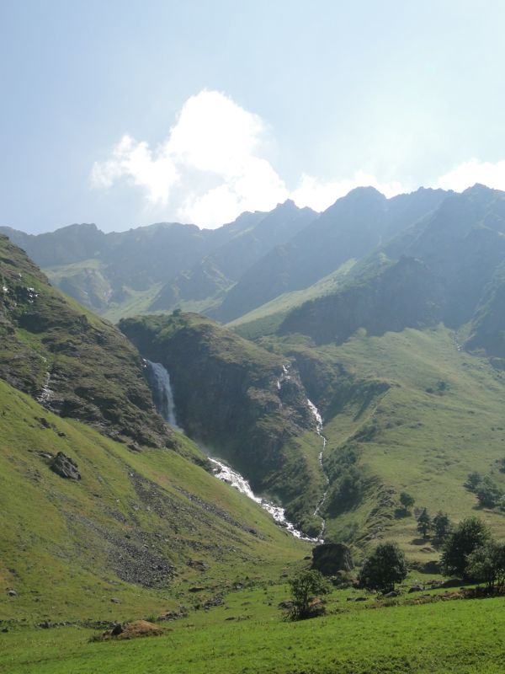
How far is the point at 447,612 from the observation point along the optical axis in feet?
151

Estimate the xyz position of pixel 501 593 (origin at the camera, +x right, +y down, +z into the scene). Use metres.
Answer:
(26.37, 27.17, 53.12)

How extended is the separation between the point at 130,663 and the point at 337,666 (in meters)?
18.6

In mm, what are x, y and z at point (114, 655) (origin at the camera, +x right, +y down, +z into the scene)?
(-12909, 29805, 47000)

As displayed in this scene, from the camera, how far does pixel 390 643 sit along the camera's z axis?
39.0 m

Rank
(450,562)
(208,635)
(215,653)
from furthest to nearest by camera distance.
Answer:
(450,562)
(208,635)
(215,653)

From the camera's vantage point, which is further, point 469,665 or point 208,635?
point 208,635

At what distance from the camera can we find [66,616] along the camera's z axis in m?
68.2

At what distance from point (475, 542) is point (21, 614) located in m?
64.9

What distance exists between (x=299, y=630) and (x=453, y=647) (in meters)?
15.5

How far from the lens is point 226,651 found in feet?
139

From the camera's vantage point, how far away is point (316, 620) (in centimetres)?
5303

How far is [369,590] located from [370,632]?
3722 centimetres

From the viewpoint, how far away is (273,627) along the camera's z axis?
52281 mm

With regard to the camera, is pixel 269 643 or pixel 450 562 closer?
pixel 269 643

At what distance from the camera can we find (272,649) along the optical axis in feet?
136

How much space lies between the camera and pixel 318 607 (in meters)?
59.4

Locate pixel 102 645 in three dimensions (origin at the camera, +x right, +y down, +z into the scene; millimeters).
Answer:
(-15340, 31495, 51156)

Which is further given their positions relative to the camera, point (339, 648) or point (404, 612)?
point (404, 612)

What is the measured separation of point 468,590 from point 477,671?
25860mm

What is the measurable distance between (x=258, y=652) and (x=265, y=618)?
79.3ft

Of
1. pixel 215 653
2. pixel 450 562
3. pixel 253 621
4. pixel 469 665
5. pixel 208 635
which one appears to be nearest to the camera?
pixel 469 665

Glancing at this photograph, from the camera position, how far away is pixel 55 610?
69.4 m
